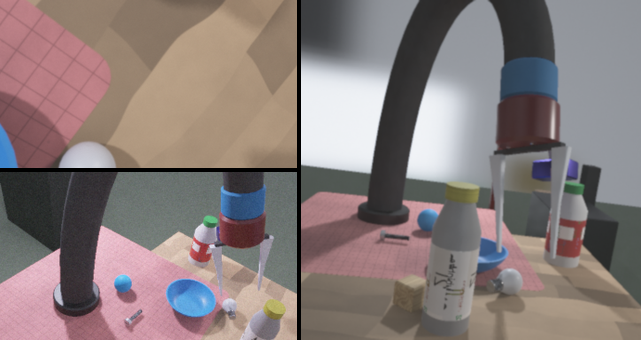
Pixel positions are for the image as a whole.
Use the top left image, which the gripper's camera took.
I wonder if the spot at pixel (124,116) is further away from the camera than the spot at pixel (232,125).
no

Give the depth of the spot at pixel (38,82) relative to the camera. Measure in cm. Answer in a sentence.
I'd estimate 12.0 centimeters.

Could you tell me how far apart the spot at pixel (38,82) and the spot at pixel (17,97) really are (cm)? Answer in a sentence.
It comes to 1.3 centimeters.

